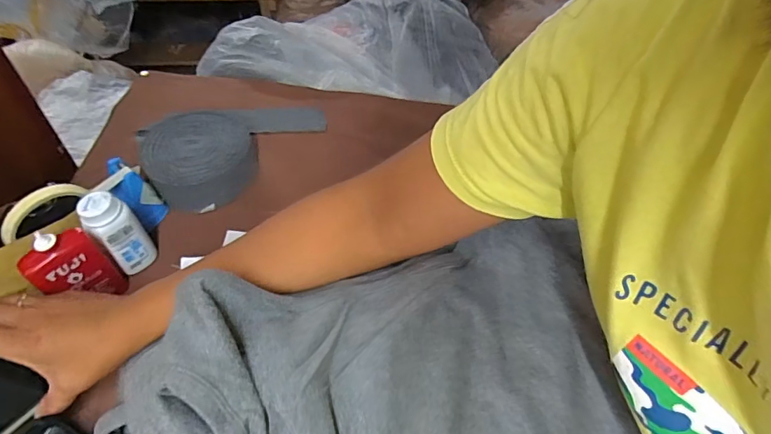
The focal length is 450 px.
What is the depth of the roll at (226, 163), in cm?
59.4
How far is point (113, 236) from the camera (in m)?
0.45
